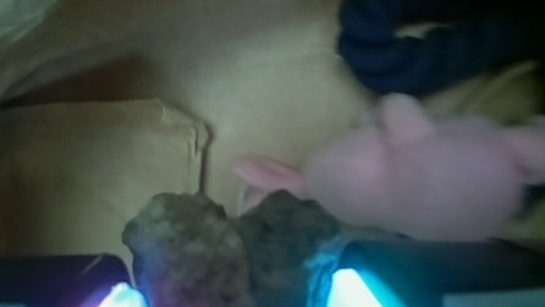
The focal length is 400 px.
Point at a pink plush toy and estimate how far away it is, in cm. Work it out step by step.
Location: (414, 175)
Opposite edges: (396, 231), (416, 100)
Span in the image = sqrt((416 - 396)^2 + (231 - 100)^2) = 133 px
Actual span: about 4.0 cm
Depth = focal length * actual span / span in the image = 400 * 4.0 / 133 = 12.0 cm
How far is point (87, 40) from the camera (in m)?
0.154
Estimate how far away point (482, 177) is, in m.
0.107
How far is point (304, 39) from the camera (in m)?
0.150
